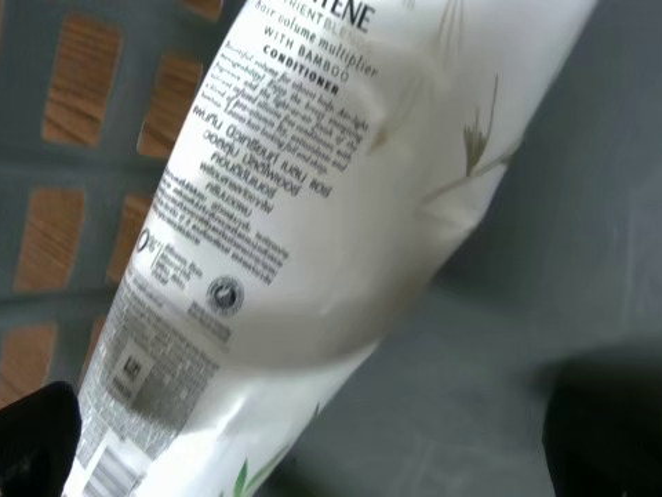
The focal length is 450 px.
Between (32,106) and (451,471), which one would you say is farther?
(451,471)

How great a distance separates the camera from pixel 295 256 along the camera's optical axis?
90 mm

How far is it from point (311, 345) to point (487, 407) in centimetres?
4.8

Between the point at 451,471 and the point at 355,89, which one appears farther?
the point at 451,471

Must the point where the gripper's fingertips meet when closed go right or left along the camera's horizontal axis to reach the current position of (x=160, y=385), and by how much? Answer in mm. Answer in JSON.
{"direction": "left", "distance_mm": 32}

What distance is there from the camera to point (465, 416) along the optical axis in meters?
0.111

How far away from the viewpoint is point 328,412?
127 mm

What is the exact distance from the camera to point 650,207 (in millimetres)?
92

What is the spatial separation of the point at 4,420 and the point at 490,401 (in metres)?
0.101

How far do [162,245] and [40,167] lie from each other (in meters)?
0.029

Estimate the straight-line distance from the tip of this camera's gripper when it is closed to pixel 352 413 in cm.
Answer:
3.4

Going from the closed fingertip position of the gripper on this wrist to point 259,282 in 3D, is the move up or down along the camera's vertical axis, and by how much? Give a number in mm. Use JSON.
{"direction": "up", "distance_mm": 27}

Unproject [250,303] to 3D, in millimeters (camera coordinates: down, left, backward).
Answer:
(11, 17, -93)

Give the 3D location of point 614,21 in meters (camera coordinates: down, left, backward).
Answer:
(-0.045, -0.057, -0.092)

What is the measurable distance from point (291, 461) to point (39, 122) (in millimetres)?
113

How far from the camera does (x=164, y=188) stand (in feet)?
0.333

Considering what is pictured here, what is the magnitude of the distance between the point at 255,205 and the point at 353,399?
64 millimetres

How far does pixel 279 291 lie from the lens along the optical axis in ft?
0.299

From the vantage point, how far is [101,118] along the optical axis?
96 mm

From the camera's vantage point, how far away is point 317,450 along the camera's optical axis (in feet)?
0.427

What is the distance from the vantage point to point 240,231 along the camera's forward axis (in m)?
0.093

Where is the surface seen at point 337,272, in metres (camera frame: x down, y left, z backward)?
(0.005, -0.001, -0.088)

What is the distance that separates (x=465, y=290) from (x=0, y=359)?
113 mm

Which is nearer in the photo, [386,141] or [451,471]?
[386,141]

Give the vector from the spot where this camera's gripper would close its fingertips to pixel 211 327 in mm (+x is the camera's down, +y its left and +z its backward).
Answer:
(-17, 19, 0)
